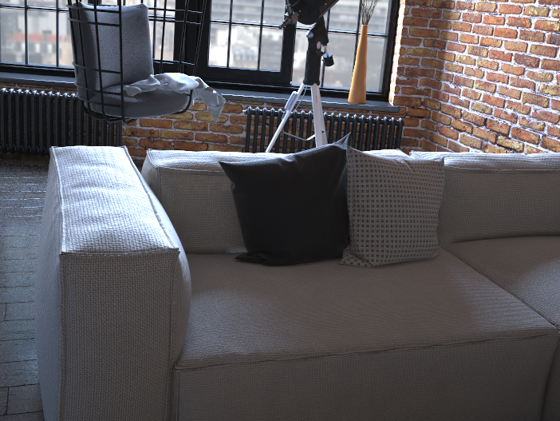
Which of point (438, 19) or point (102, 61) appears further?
point (438, 19)

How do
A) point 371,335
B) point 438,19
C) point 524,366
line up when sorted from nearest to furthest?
point 371,335 < point 524,366 < point 438,19

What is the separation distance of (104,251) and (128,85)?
78.5 inches

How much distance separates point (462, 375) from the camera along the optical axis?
194cm

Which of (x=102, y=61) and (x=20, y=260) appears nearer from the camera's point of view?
(x=20, y=260)

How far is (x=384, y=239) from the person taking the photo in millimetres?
2263

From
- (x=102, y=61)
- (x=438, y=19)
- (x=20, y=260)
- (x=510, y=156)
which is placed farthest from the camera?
(x=438, y=19)

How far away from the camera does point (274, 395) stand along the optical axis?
1.77 m

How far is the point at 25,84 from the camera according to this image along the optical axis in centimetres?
476

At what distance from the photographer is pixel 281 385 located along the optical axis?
1768mm

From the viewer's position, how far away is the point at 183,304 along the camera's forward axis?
1.69 metres

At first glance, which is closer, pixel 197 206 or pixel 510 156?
pixel 197 206

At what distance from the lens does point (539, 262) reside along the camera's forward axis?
241cm

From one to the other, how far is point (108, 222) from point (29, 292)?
51.1 inches

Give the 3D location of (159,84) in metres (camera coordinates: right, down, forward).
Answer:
(-0.58, -0.60, 3.37)

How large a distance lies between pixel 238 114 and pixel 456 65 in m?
1.50

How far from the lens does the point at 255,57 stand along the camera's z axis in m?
42.0

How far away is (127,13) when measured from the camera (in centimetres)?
354

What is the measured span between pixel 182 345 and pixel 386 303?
62cm

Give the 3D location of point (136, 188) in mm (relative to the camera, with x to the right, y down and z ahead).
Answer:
(-417, -65, 2045)

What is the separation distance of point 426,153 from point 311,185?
737 millimetres

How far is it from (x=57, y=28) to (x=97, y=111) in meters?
1.99

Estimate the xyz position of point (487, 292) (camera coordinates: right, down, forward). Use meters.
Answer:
(0.63, 0.25, 2.18)
